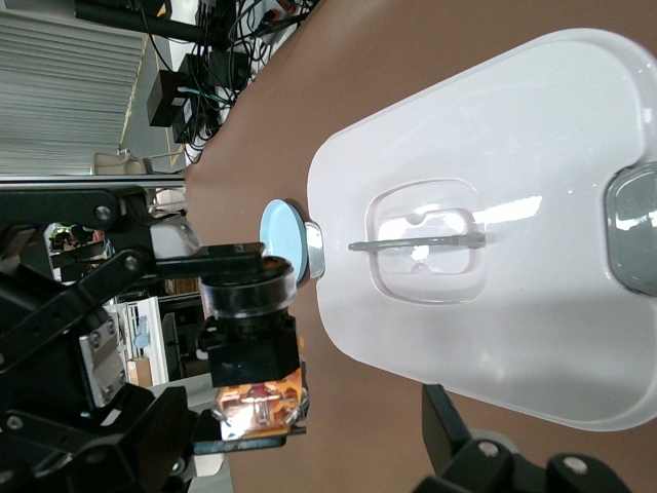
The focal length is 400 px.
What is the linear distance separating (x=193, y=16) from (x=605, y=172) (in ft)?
3.93

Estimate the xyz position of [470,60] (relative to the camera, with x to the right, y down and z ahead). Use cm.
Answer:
(15.4, -20.8, 43.5)

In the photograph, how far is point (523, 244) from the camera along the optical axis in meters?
0.25

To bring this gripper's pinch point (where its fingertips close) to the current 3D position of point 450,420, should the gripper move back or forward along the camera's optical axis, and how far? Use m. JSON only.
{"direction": "back", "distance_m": 0.044}

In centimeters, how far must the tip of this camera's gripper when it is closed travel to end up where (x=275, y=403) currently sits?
1.4

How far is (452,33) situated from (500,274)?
0.32 meters

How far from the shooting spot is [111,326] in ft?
0.64

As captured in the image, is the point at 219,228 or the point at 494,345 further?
the point at 219,228

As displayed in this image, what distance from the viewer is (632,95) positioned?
19.4 centimetres

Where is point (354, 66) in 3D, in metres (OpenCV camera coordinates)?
(0.036, -0.275, 0.599)

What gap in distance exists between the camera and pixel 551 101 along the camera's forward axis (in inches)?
8.91

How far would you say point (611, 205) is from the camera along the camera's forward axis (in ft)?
0.67

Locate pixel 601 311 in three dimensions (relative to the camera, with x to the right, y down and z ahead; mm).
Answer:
(148, 35, 215)

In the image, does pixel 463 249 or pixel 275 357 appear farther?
pixel 463 249

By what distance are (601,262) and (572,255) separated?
0.02m

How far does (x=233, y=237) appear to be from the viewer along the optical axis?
3.526 ft

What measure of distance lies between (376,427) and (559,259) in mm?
492

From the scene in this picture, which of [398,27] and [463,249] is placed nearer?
[463,249]

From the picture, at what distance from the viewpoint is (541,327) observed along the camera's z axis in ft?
0.81

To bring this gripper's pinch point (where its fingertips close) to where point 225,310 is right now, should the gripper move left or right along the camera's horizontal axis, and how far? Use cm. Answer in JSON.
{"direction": "left", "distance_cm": 3.3}

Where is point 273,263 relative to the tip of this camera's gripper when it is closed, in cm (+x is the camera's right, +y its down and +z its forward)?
(-1.5, -5.3, 1.6)

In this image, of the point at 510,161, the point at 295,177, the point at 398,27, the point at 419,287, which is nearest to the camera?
the point at 510,161

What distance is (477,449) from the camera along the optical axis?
0.10 meters

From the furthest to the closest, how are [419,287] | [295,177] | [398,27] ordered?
[295,177] → [398,27] → [419,287]

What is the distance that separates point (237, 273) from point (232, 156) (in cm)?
92.1

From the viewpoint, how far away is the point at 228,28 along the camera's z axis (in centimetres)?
94.9

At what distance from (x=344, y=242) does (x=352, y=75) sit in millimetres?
323
